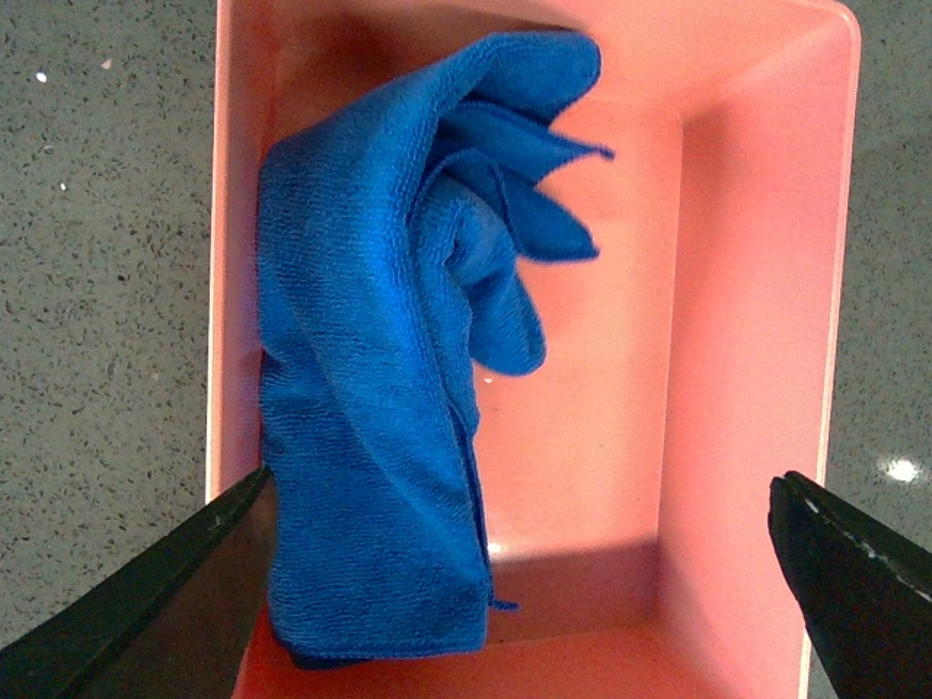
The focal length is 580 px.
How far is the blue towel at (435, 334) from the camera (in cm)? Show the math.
True span: about 24.8 cm
Edge pixels: (435, 64), (435, 654)
Span in pixels = 654 - 64 = 590 px
Depth = focal length * true span / span in pixels = 580 * 24.8 / 590 = 24.4 cm
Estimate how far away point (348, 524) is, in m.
0.252
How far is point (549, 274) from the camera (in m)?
0.328
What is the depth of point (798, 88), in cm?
25.8
